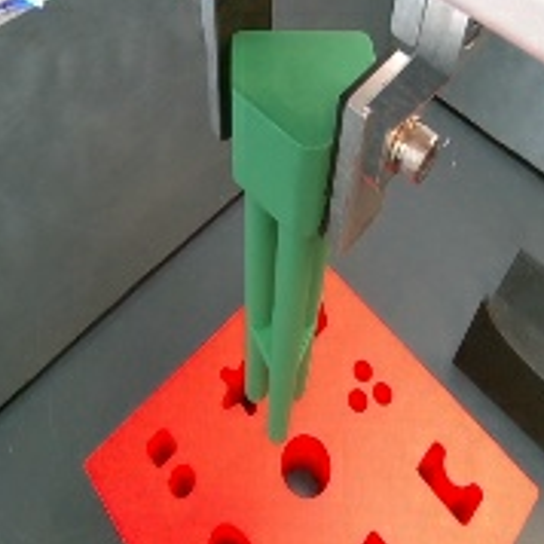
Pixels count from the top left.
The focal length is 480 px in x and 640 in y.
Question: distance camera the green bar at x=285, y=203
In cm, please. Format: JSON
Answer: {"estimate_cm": 13.6}

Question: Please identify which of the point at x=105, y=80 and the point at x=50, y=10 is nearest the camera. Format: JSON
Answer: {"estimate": "point at x=50, y=10"}

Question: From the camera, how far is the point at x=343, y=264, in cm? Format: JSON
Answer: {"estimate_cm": 48.8}

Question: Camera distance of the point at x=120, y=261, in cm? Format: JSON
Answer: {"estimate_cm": 44.6}

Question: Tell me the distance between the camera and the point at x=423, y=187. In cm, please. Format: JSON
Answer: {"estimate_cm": 53.9}

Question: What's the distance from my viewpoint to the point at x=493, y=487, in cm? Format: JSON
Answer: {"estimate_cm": 34.0}

